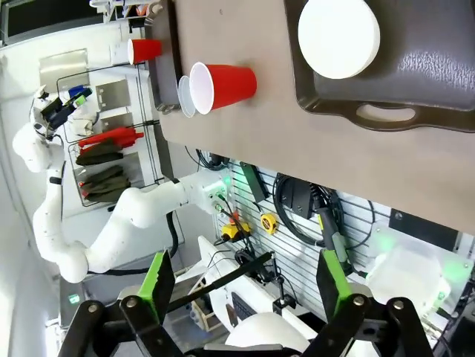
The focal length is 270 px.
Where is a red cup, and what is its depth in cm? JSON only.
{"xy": [218, 85], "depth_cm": 44.2}
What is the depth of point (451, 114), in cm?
22.2
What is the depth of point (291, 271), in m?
0.854
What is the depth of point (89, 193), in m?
3.785
